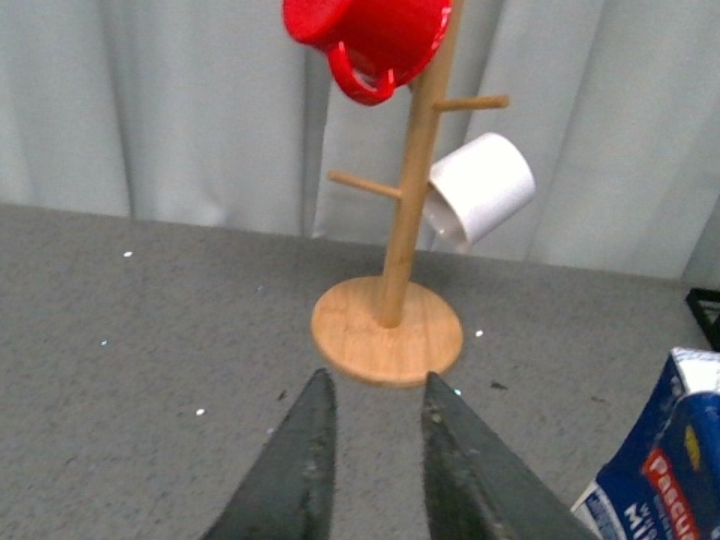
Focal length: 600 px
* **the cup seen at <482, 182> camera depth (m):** 0.428
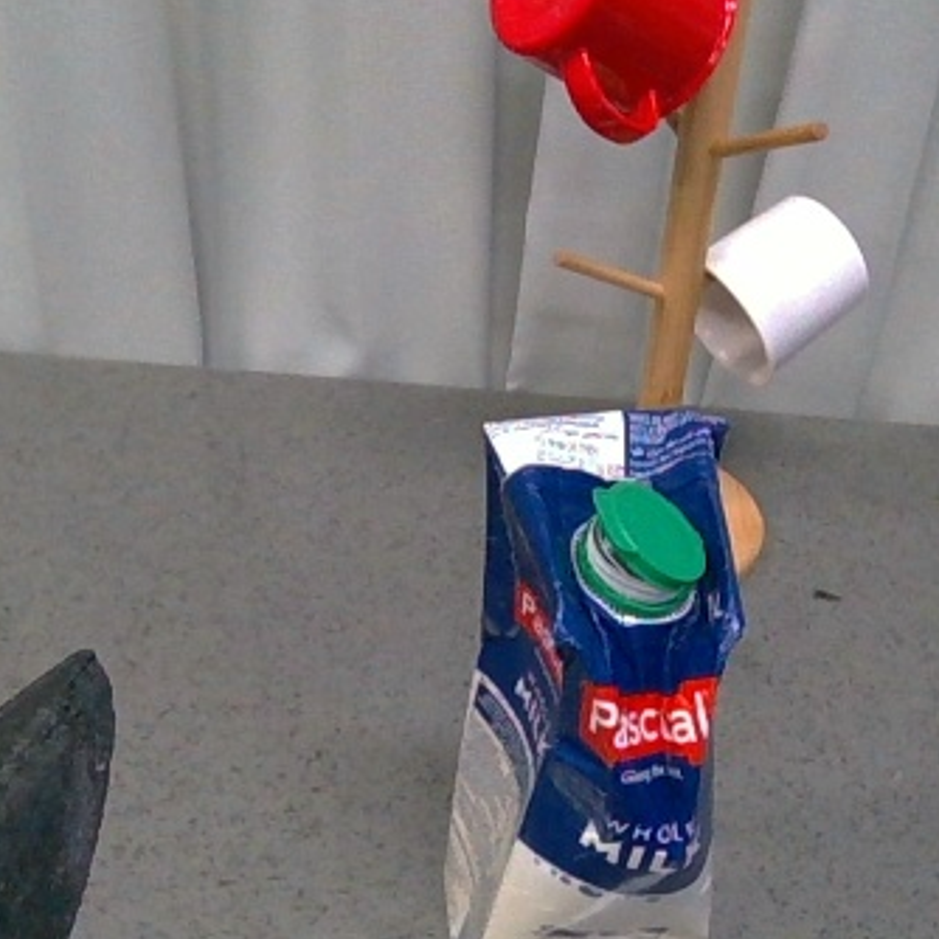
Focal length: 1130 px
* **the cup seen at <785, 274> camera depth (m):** 0.518
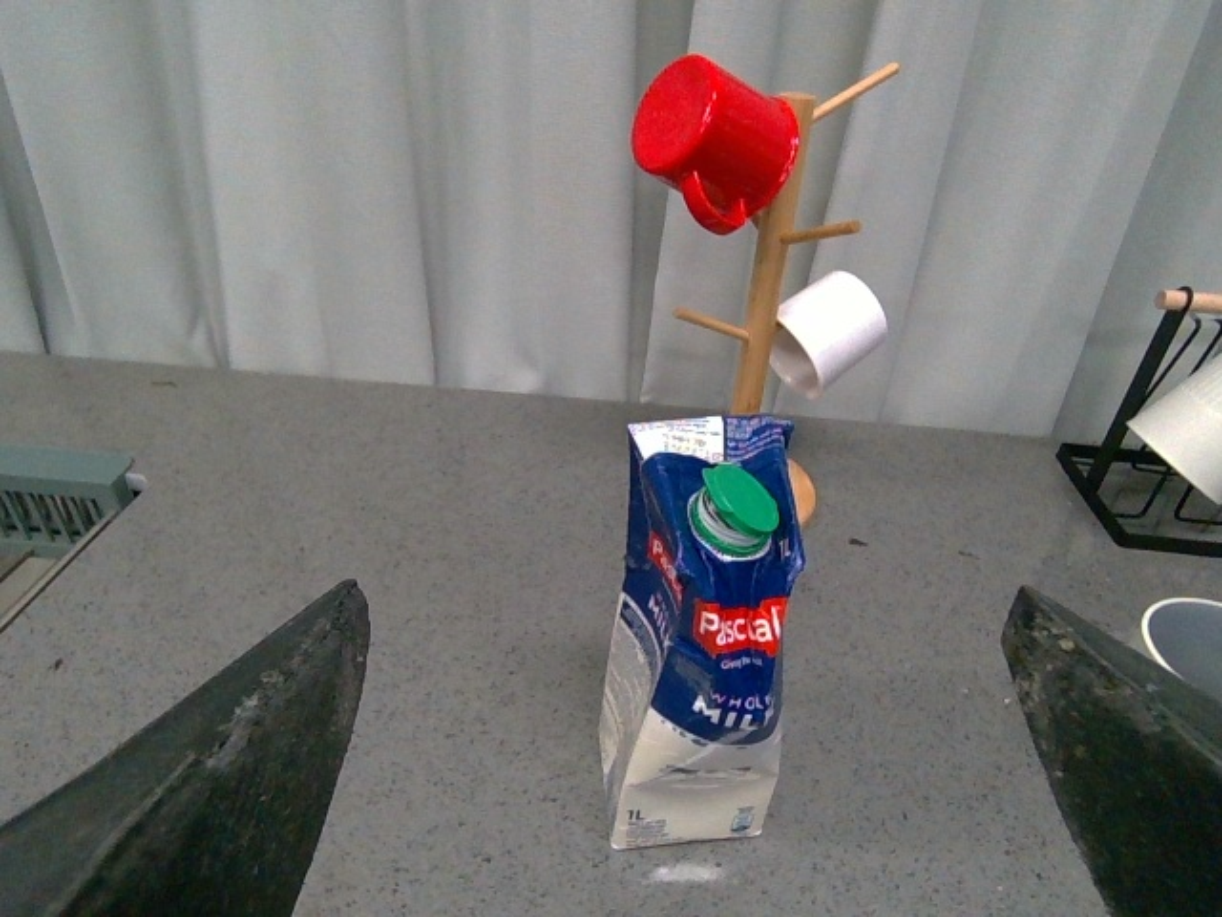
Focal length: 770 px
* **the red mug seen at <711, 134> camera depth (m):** 0.401
